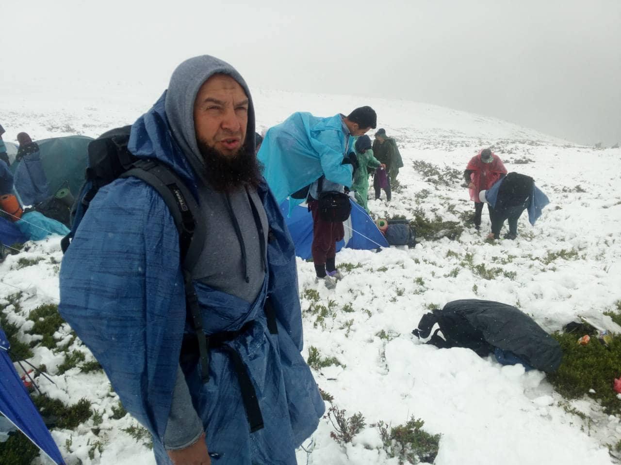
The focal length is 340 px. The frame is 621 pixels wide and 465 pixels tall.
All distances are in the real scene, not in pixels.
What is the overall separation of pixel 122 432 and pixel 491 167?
9.00 metres

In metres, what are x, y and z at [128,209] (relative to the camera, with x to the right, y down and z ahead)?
(-0.64, -0.08, 1.20)

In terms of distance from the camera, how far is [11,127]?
859 inches

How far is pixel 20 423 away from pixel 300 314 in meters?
2.20

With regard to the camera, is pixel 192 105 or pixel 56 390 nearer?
pixel 192 105

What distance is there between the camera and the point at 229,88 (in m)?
1.53

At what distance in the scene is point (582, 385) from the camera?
11.4 ft

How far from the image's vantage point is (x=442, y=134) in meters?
46.8

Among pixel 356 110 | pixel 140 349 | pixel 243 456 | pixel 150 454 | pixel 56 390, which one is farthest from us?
pixel 356 110

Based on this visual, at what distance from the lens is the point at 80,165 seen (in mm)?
8719

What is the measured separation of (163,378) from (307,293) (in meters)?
4.28

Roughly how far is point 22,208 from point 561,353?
10.6m

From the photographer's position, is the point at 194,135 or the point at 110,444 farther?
the point at 110,444

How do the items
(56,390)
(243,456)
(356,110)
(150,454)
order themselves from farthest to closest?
(356,110) > (56,390) > (150,454) > (243,456)

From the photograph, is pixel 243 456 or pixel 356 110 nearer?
pixel 243 456

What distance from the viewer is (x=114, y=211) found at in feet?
3.94

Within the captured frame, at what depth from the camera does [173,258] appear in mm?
1264

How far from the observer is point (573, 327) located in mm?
4316

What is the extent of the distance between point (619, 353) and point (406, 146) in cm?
2456

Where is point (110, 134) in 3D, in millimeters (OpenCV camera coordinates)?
(-834, -409, 1425)

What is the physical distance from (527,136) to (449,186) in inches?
2091

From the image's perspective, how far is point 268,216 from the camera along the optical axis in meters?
1.97

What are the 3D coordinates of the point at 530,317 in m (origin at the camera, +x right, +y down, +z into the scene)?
(2.65, 1.03, 4.10)
